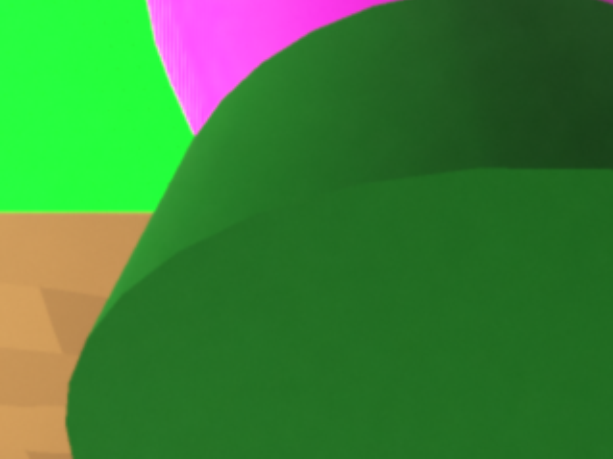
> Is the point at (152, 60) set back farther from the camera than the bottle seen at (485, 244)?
Yes
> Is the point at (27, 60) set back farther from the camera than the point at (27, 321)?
No
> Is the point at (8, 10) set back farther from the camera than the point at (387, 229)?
Yes
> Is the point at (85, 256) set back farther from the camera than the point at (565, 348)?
Yes
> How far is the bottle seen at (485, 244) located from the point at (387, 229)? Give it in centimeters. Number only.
0.2
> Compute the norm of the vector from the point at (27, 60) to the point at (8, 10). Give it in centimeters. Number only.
1.9
